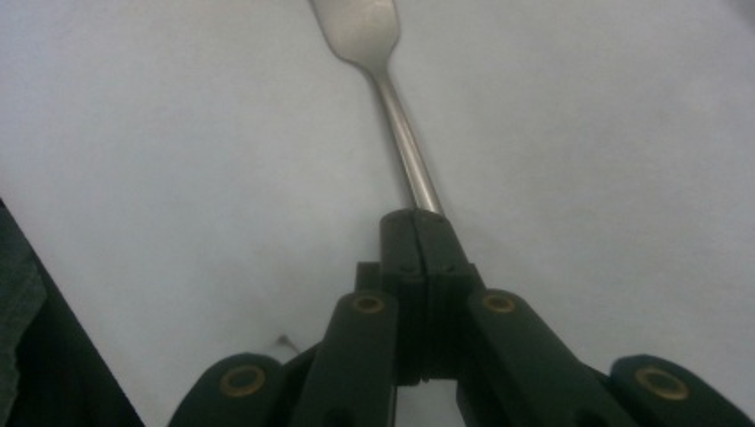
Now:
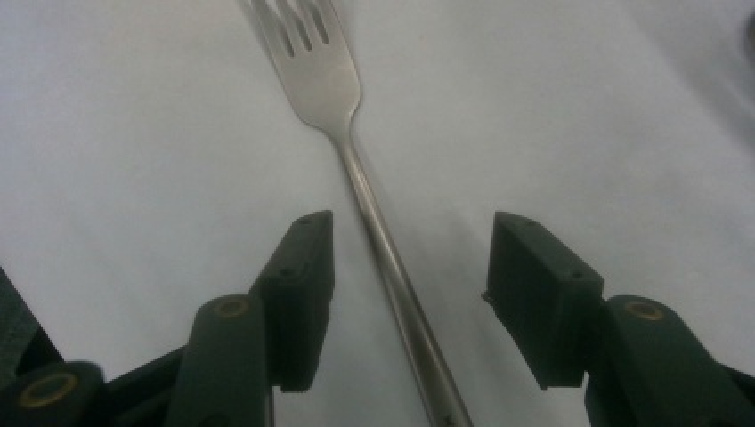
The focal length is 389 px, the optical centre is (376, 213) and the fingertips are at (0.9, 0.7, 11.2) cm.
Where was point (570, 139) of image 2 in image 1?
[620, 72]
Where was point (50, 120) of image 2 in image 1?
[73, 60]
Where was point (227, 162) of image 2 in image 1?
[257, 101]
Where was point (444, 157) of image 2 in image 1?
[487, 92]
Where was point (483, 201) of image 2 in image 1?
[531, 136]
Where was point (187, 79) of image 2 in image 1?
[218, 17]
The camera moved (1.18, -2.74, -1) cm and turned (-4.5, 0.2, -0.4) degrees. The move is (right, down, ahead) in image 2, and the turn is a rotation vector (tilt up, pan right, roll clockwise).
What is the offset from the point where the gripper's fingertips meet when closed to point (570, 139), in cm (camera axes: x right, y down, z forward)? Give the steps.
In image 1: (620, 72)
Lens distortion: small
With the camera's turn undone = (620, 72) rotated by (4.5, -0.2, 0.4) degrees = (627, 38)
Shift in y = 38 - 139 = -101 px
Pixels from centre = 38 - 213 = -175 px
Depth = (focal length * move down - pixels from centre * move ahead) / shift = (389 * (-2.74) - (-175) * (-1)) / (-101) = (-1065.86 - 175) / (-101) = -1240.86 / (-101) = 12.3 cm
Right of the camera = (x - centre x) * depth / focal length = (570 - 376) * 12.3 / 389 = 6.1 cm
Down from the camera = (y - centre y) * depth / focal length = (139 - 213) * 12.3 / 389 = -2.3 cm
Offset = (right, down, depth) - fingertips = (6.1, -2.3, 12.3) - (0.9, 0.7, 11.2) = (5.2, -3.0, 1.1) cm
If I closed now, would that point be between the fingertips? no
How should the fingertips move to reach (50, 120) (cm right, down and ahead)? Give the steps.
In image 1: (73, 60)
Lens distortion: small
With the camera's turn undone = (73, 60) rotated by (4.5, -0.2, 0.4) degrees = (61, 21)
Shift in y = 21 - 120 = -99 px
Pixels from centre = 21 - 213 = -192 px
Depth = (focal length * move down - pixels from centre * move ahead) / shift = (389 * (-2.74) - (-192) * (-1)) / (-99) = (-1065.86 - 192) / (-99) = -1257.86 / (-99) = 12.7 cm
Right of the camera: about -10.8 cm
Down from the camera: about -3.1 cm
Offset = (right, down, depth) - fingertips = (-10.8, -3.1, 12.7) - (0.9, 0.7, 11.2) = (-11.7, -3.8, 1.5) cm
If I closed now, would that point be between the fingertips? no
